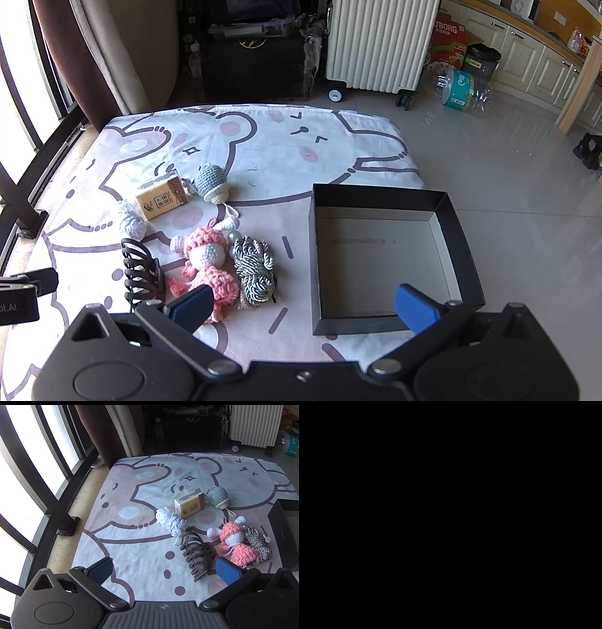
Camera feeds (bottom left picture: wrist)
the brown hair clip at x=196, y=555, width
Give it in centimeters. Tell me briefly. 6.4 centimetres, roughly.
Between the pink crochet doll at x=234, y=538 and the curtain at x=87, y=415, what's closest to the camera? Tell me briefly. The pink crochet doll, I think.
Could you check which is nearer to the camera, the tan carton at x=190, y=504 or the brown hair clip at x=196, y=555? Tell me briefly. The brown hair clip is in front.
